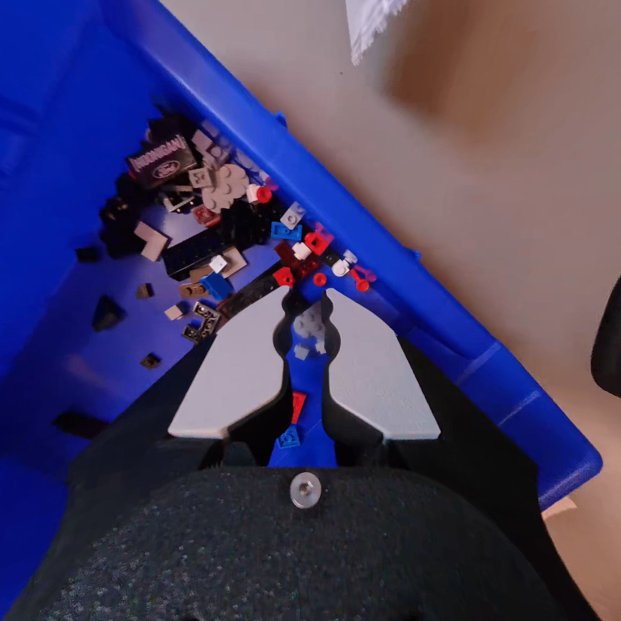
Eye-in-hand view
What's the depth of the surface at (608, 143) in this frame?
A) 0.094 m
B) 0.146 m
B) 0.146 m
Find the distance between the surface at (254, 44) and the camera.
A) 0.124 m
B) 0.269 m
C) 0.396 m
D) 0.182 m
A) 0.124 m
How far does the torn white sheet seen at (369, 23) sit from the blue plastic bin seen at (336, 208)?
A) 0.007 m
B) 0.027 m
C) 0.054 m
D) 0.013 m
C) 0.054 m
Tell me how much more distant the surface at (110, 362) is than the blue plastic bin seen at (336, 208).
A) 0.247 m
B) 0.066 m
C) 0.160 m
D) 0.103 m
B) 0.066 m
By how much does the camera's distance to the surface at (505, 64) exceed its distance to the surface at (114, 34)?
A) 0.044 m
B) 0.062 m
A) 0.044 m
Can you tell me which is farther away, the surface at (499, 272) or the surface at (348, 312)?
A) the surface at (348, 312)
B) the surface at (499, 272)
B) the surface at (499, 272)
